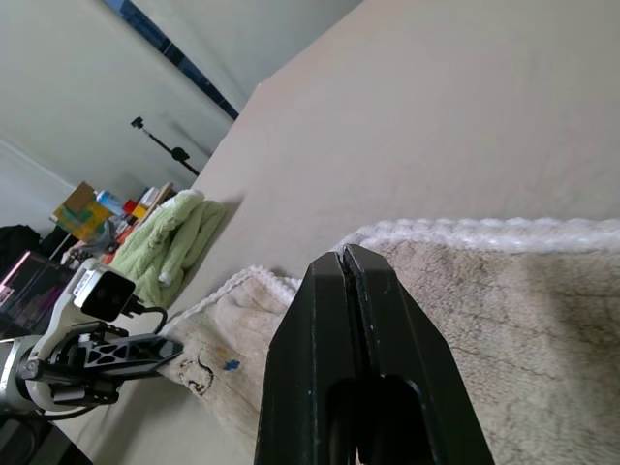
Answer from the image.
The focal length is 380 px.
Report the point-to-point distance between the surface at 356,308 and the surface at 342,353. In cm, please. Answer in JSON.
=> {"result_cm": 1.3}
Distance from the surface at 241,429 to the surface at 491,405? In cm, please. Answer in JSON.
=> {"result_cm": 13.5}
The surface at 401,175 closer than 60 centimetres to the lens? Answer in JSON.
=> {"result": true}
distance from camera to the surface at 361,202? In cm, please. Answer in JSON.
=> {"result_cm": 27.6}
